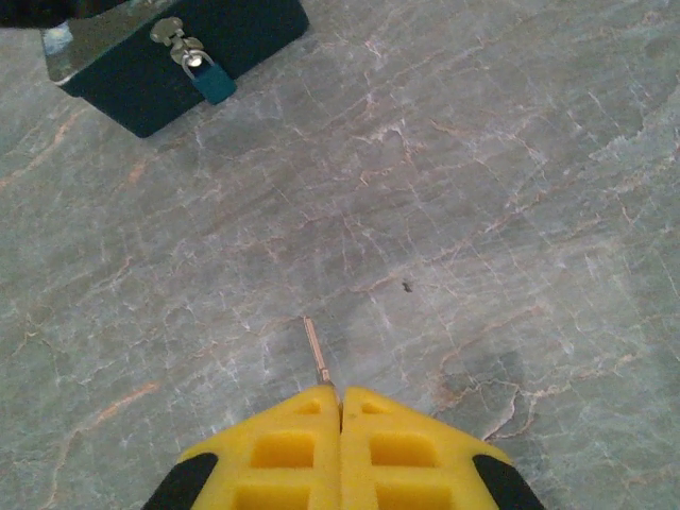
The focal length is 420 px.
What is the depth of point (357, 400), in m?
0.084
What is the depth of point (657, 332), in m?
0.192
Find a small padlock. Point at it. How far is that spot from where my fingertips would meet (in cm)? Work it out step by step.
Where the fingertips would meet: at (346, 407), depth ≈ 9.3 cm
Small padlock: at (210, 80), depth ≈ 30.5 cm
Forward = object depth - fingertip depth = 30.5 - 9.3 = 21.2 cm
Right of the fingertips ≈ -9.9 cm
Down from the fingertips ≈ -16.2 cm
Straight-line distance = sqrt(forward^2 + right^2 + down^2) = sqrt(21.2^2 + (-9.9)^2 + (-16.2)^2) = 28.5 cm
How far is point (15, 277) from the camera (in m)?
0.344
